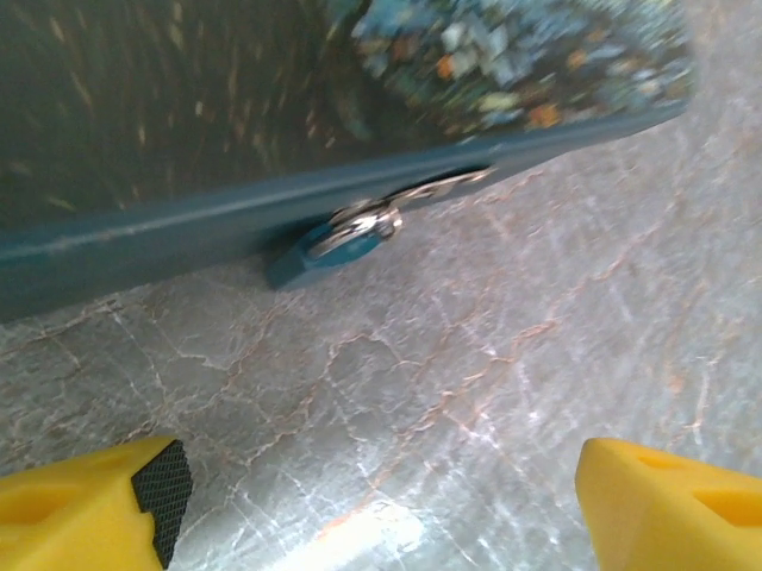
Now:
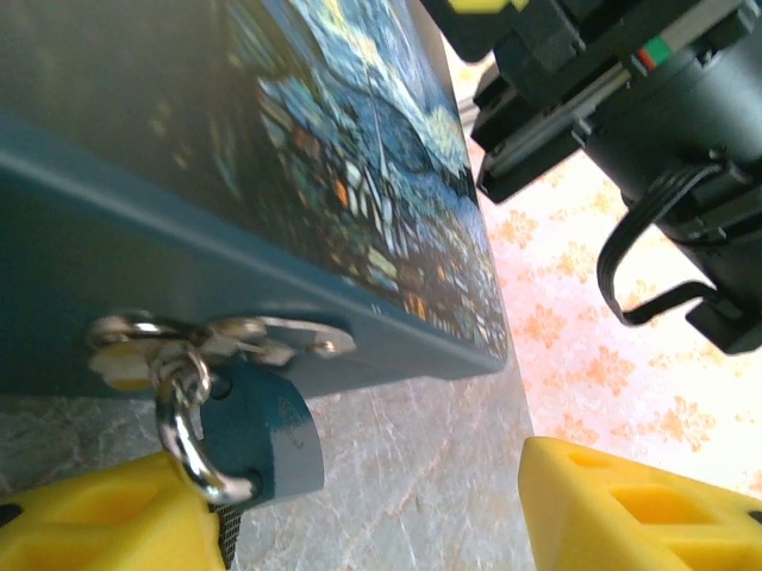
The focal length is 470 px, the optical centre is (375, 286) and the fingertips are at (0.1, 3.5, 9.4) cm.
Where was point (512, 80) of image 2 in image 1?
out of view
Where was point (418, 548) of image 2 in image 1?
[634, 307]
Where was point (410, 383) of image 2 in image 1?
[616, 150]
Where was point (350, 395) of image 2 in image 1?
[539, 176]
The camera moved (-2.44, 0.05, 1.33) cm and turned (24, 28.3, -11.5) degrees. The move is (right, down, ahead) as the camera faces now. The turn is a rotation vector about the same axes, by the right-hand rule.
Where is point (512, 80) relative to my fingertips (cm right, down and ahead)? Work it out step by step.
In image 1: out of view, so can't triangulate
Depth ≈ 12.1 cm
Right of the camera = (x - centre x) * depth / focal length = (512 - 375) * 12.1 / 470 = 3.5 cm
Down from the camera = (y - centre y) * depth / focal length = (80 - 286) * 12.1 / 470 = -5.3 cm
From the fingertips = (right, down, depth) - fingertips = (3.5, -5.3, 12.1) - (0.1, 3.5, 9.4) = (3.4, -8.8, 2.7) cm
Would the fingertips close on that exact spot? no
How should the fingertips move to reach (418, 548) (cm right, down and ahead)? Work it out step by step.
In image 1: (634, 307)
Lens distortion: small
Corrected for the turn = (634, 307) rotated by (-24, -28.3, 11.5) degrees = (363, 536)
Shift in x = 363 - 418 = -55 px
Pixels from centre = 363 - 375 = -12 px
Depth = (focal length * move right - pixels from centre * move ahead) / shift = (470 * (-2.44) - (-12) * 1.33) / (-55) = (-1146.8 - (-15.96)) / (-55) = -1130.84 / (-55) = 20.6 cm
Right of the camera ≈ 1.9 cm
Down from the camera ≈ 11.7 cm
From the fingertips = (right, down, depth) - fingertips = (1.9, 11.7, 20.6) - (0.1, 3.5, 9.4) = (1.8, 8.2, 11.2) cm
Would the fingertips close on that exact spot? no
